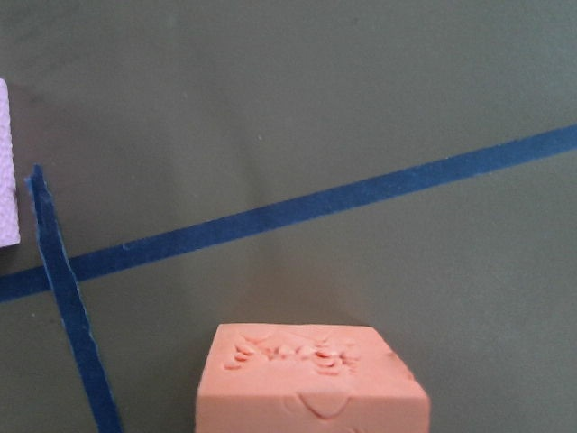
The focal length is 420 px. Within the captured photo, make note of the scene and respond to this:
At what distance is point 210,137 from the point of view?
0.160m

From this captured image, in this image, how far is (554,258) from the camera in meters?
0.173

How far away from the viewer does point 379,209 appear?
167 mm

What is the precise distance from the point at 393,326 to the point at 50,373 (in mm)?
136

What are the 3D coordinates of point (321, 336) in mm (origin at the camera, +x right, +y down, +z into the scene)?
(12, 44, 155)

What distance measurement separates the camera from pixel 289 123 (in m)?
0.162

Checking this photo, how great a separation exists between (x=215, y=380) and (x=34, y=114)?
0.388 feet

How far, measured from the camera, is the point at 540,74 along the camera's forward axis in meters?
0.167

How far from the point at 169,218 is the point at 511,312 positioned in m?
0.144

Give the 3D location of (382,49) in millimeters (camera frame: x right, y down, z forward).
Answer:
(37, -66, 162)

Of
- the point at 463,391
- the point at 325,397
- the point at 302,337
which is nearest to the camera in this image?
the point at 325,397

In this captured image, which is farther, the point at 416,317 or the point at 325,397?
the point at 416,317

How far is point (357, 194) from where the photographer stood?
0.166 meters

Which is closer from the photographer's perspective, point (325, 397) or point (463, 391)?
point (325, 397)

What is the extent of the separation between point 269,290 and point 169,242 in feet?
0.141

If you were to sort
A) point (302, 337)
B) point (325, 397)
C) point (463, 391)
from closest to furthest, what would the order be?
point (325, 397) < point (302, 337) < point (463, 391)

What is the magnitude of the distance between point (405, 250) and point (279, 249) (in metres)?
0.051

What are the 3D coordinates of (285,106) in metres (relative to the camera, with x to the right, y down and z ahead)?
(-0.001, -0.043, 0.161)

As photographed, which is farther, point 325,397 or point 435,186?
point 435,186

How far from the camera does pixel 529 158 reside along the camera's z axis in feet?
0.555

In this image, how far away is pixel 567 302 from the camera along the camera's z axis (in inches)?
6.88

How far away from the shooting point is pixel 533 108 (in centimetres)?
16.8

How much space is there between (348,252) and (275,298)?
0.113 ft
